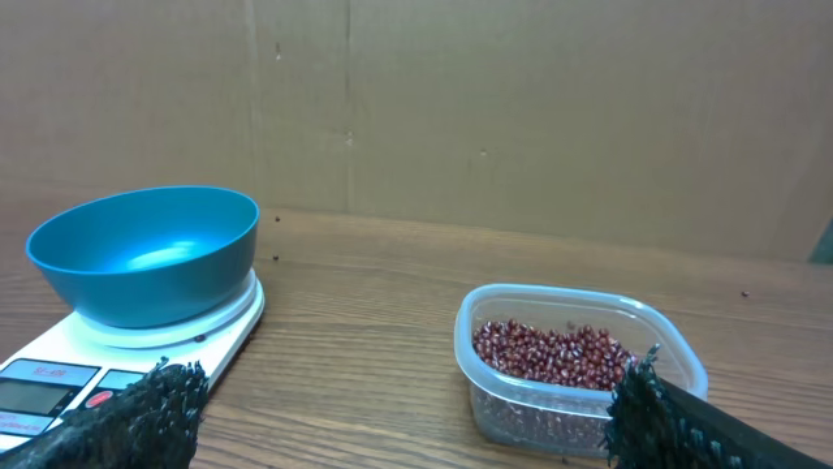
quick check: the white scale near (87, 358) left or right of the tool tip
left
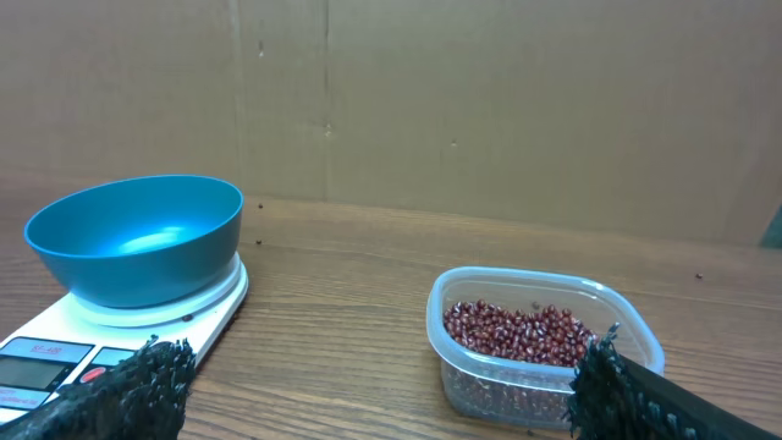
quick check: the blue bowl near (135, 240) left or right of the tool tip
left
